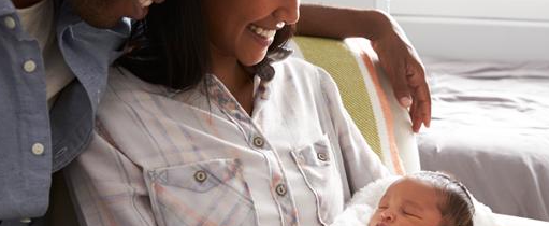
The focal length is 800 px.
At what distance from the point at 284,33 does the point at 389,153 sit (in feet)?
1.24

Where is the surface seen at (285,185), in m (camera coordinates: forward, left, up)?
(1.26, -0.02, -0.11)

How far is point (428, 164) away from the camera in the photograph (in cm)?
237

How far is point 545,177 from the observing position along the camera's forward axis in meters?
2.26

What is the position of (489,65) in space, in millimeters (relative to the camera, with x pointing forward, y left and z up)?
(3364, -907, 202)

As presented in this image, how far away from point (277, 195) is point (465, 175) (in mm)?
1217

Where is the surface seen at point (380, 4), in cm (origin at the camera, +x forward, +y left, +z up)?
(382, -51, 52)

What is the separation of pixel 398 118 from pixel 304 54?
0.24 m

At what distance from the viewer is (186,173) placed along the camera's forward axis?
3.91 ft

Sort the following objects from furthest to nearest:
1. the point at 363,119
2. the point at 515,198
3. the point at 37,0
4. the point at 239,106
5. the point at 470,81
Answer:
the point at 470,81
the point at 515,198
the point at 363,119
the point at 239,106
the point at 37,0

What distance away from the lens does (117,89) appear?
123 centimetres

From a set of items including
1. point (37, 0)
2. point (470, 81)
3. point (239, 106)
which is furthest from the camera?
point (470, 81)

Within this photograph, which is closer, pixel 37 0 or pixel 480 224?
pixel 37 0

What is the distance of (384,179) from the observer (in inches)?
55.8

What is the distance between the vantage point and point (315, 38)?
1677mm

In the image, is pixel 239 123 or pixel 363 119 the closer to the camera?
pixel 239 123

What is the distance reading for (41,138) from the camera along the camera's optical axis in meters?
1.01

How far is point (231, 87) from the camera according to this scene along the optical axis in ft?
4.40

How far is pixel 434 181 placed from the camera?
4.43 ft

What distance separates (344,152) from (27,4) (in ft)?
2.07

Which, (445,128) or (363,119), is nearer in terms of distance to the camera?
(363,119)

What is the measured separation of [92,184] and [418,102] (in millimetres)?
746

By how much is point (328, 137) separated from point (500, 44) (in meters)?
2.27
